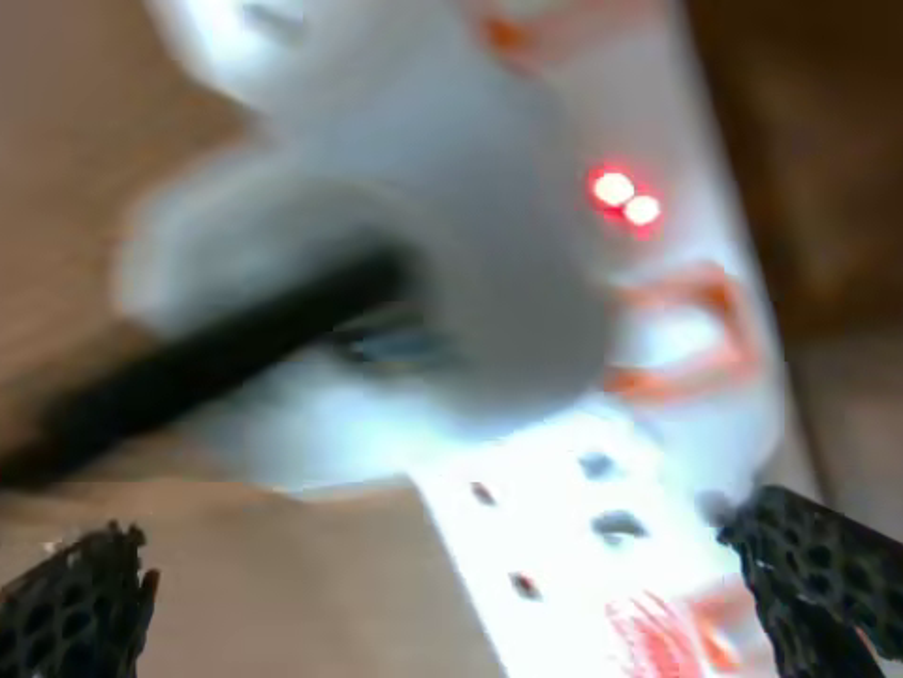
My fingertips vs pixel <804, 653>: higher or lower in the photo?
higher
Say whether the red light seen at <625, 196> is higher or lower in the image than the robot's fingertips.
higher
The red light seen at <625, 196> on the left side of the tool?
no
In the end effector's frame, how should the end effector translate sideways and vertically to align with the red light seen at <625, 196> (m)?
right: 0.031 m, up: 0.052 m
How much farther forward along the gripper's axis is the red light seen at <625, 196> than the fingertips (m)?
0.019 m
